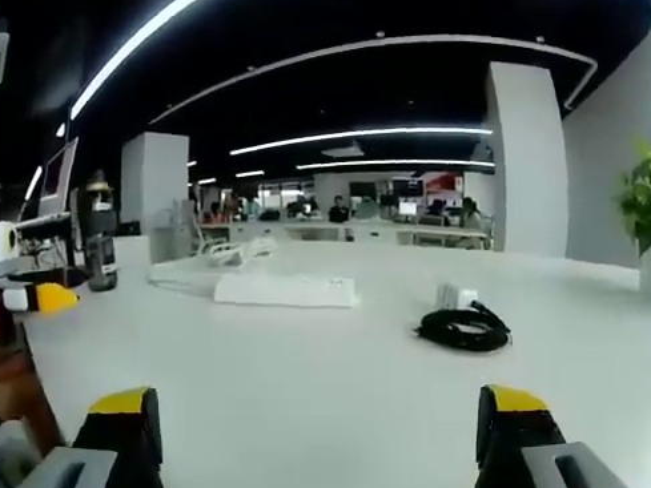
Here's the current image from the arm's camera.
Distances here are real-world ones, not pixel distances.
From point <224, 431> to point <486, 482> it is 15cm.
The straight-line distance between point <172, 432> and point <473, 334> is 27cm.
The distance of point <169, 384> from point <204, 283> is about 35cm.
Point <169, 384> sits 18cm from the camera.
Comparing how far point <224, 431> and point <486, 482> are from the camera, the nearer is point <486, 482>.
The distance between the lens and point <204, 283> is 51cm.
